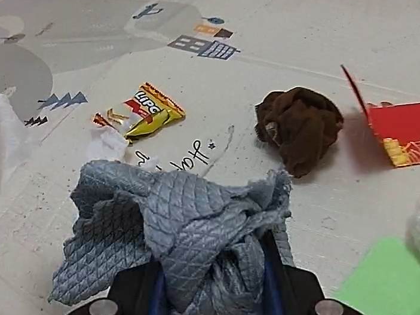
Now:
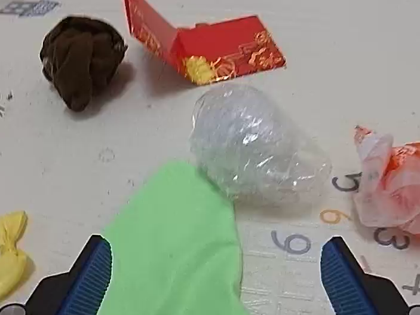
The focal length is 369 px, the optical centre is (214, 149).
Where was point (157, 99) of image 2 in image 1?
[363, 176]
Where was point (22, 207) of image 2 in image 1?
hidden
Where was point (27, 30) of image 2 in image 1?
[208, 73]
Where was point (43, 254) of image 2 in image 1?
hidden
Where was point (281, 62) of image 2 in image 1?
out of view
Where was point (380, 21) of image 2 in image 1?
out of view
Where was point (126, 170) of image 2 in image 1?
[350, 239]
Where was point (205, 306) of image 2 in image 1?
out of view
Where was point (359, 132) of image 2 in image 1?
out of view
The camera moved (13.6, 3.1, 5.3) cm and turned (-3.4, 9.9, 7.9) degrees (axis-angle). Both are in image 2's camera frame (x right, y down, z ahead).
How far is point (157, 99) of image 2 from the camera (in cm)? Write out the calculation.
Match in image 1: (363, 176)
Lens distortion: too large to triangulate
Estimated depth ≈ 30.9 cm
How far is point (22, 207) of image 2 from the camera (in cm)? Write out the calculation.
Match in image 1: hidden, so can't triangulate
Estimated depth ≈ 24.7 cm
